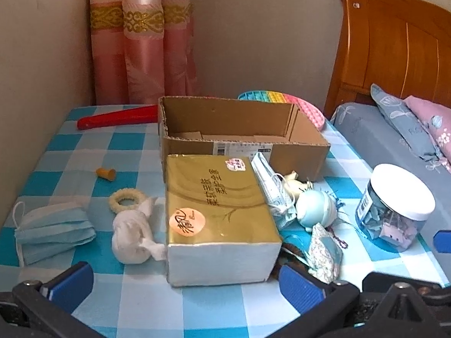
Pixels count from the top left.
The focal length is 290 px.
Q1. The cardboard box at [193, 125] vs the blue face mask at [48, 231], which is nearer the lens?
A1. Between the cardboard box at [193, 125] and the blue face mask at [48, 231], the one closer to the camera is the blue face mask.

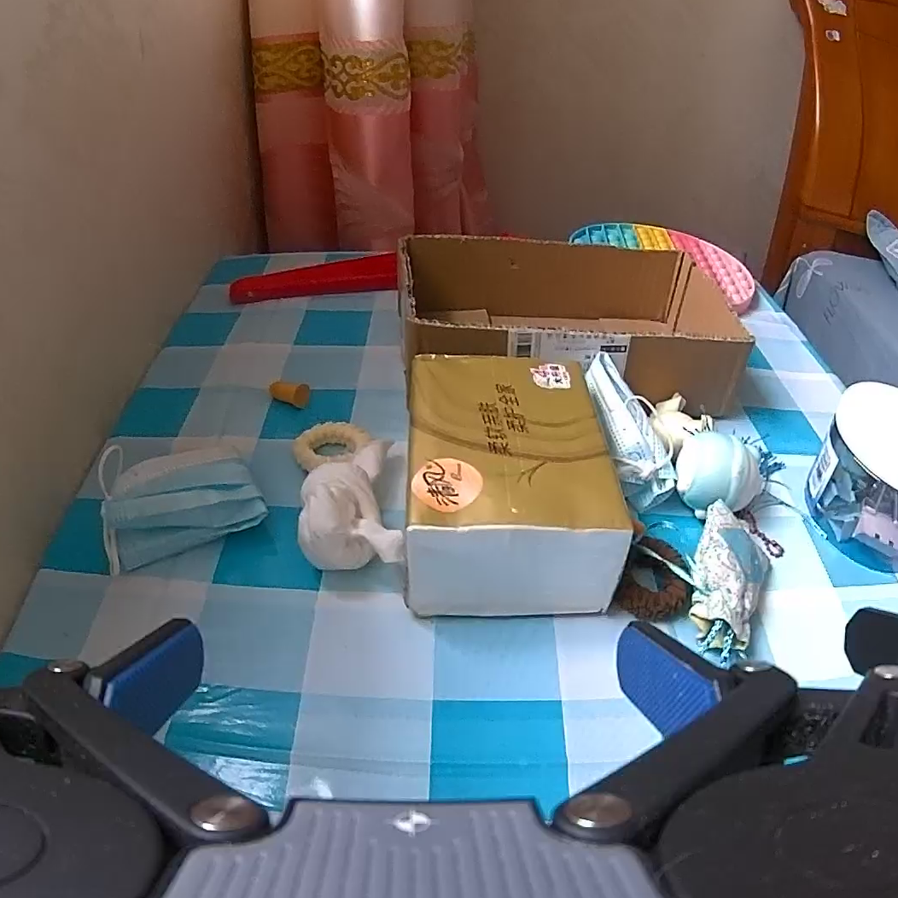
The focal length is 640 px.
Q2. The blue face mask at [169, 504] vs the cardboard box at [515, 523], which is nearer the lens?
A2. Between the blue face mask at [169, 504] and the cardboard box at [515, 523], the one closer to the camera is the cardboard box.

